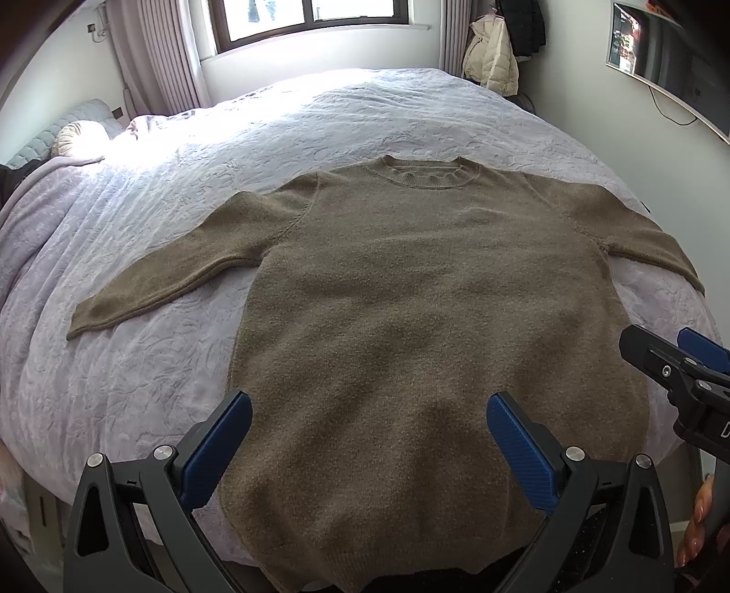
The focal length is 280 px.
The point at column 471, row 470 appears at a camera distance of 152 mm.
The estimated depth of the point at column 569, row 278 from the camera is 241 mm.
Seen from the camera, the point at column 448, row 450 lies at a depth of 163 mm.
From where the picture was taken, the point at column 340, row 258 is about 279 mm away.
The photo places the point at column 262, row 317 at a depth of 244 mm.
